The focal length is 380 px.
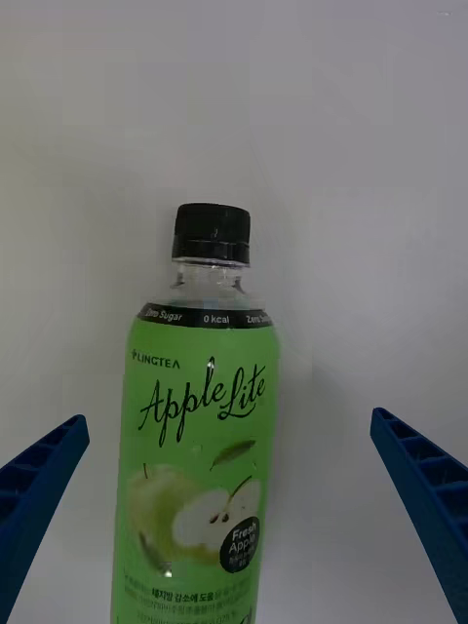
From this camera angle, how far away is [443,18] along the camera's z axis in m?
0.164

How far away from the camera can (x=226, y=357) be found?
12.7 cm

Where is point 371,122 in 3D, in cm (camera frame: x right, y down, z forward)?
(6.3, -8.7, 17.2)

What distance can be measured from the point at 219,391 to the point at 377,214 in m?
0.113

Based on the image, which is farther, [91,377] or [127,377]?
[91,377]

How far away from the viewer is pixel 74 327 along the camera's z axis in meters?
0.192

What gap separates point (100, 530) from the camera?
0.202 m

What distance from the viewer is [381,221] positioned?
177 mm

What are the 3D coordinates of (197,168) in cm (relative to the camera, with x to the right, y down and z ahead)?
(-1.7, -6.9, 18.0)

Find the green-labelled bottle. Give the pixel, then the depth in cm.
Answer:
(196,438), 12.9 cm

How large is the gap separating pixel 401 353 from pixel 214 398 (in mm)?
104

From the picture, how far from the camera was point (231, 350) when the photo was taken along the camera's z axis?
0.128m

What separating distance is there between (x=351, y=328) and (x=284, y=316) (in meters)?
0.033

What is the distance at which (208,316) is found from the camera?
0.129m

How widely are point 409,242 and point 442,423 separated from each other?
9.0 cm

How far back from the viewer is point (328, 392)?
7.44 inches

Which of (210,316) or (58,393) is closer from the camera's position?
(210,316)
